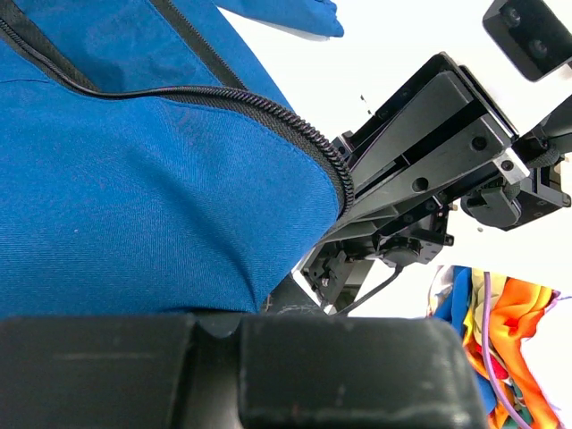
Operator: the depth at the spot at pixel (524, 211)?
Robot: 11.4 inches
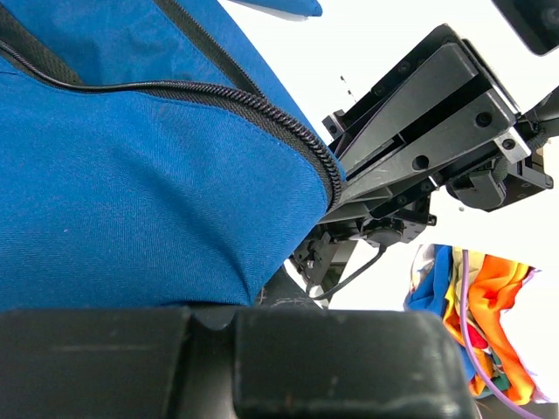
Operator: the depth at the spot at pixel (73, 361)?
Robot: 1.2 inches
